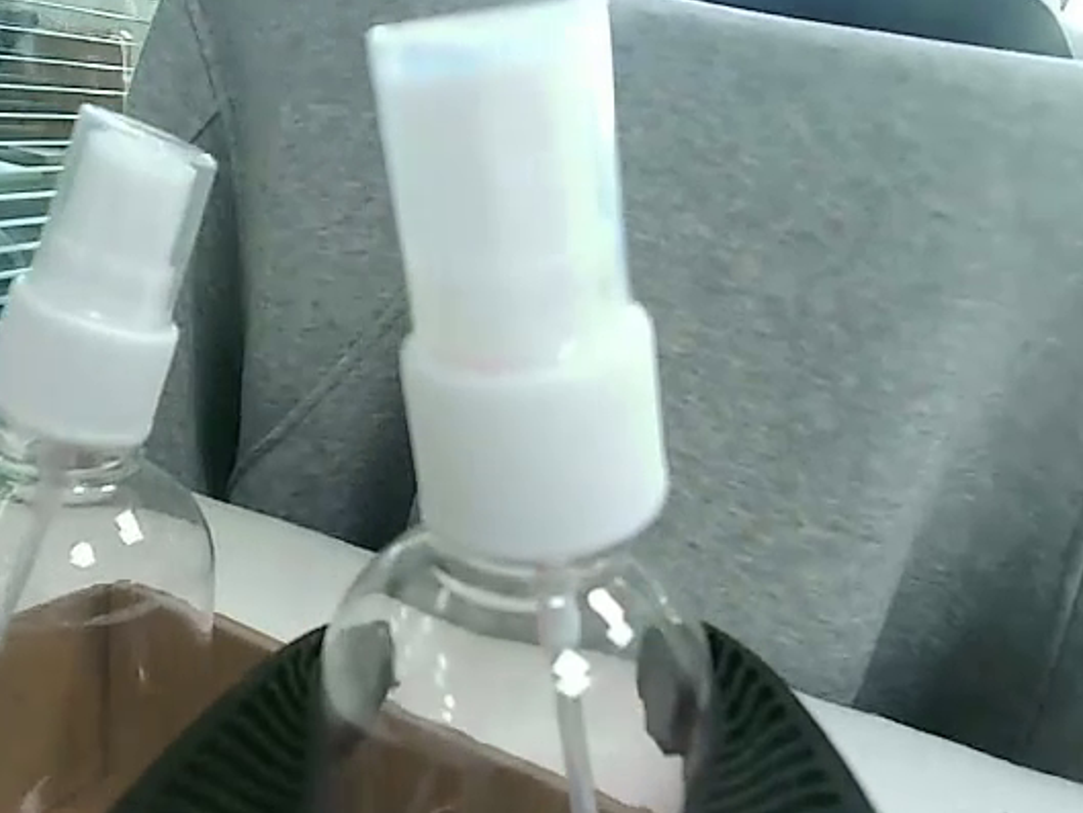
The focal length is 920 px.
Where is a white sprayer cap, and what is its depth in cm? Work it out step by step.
Position in the image: (82, 349)
Endpoints: (54, 439), (154, 129)
Apparent size = sqrt((154 - 54)^2 + (439 - 129)^2) = 326 px
True size ≈ 4.7 cm
Distance = focal length * true size / apparent size = 920 * 4.7 / 326 = 13.3 cm
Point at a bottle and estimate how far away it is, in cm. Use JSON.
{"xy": [70, 564], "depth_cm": 14.7}
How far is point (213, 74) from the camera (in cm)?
36.9
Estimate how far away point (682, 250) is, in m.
0.292
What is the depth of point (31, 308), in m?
0.132
